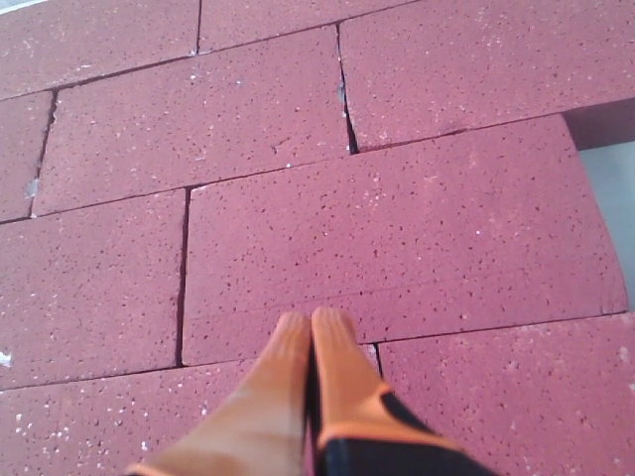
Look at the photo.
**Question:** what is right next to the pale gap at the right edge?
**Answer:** a red brick

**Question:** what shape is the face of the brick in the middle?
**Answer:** rectangular

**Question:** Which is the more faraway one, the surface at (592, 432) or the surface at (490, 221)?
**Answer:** the surface at (490, 221)

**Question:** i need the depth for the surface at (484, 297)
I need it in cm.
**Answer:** approx. 25.7 cm

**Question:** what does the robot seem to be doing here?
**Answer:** laying or picking up bricks

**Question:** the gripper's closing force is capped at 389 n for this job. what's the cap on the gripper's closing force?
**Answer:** the closing force is capped at 389 n.

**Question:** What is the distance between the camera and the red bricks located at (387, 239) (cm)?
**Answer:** approx. 28.6 cm

